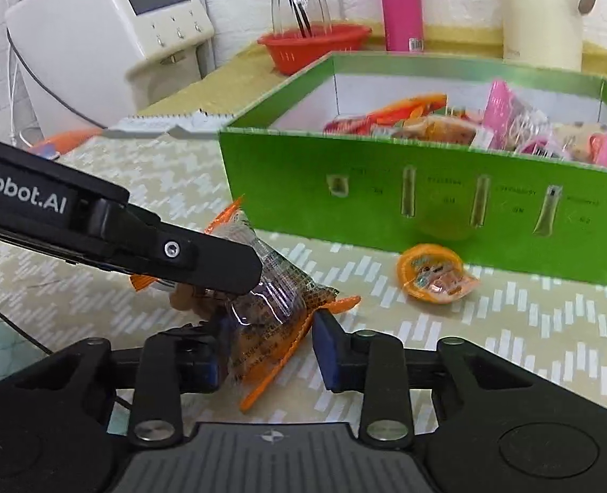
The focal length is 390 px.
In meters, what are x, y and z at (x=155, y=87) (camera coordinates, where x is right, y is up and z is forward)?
(-0.282, 0.303, 0.681)

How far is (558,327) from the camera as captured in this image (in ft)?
0.538

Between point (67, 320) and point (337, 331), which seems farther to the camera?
point (67, 320)

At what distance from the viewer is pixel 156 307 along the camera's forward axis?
0.209 meters

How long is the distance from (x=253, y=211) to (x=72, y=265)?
13.6 centimetres

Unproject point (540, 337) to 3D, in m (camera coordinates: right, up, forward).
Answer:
(0.114, -0.045, 0.162)

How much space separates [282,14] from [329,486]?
0.634 metres

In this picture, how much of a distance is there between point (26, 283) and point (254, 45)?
0.662 meters

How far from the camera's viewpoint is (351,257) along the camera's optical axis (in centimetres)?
22.6

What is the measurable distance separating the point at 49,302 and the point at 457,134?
274 millimetres

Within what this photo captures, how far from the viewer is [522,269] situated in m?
0.194

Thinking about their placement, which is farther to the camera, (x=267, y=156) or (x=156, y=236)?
(x=267, y=156)

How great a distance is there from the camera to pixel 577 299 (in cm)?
17.4

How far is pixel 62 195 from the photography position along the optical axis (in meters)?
0.074

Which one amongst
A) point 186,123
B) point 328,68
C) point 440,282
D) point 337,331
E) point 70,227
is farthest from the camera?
point 186,123

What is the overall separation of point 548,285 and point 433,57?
24.2 cm

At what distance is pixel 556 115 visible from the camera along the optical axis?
30.6 centimetres

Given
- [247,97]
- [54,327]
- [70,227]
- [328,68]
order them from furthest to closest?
[247,97]
[328,68]
[54,327]
[70,227]

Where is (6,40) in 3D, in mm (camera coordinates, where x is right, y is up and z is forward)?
(-763, 523, 709)

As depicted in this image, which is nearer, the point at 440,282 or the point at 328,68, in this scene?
the point at 440,282

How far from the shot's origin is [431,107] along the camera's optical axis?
0.284 metres

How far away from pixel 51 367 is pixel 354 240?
0.181 m

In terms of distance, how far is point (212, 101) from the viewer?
1.689ft
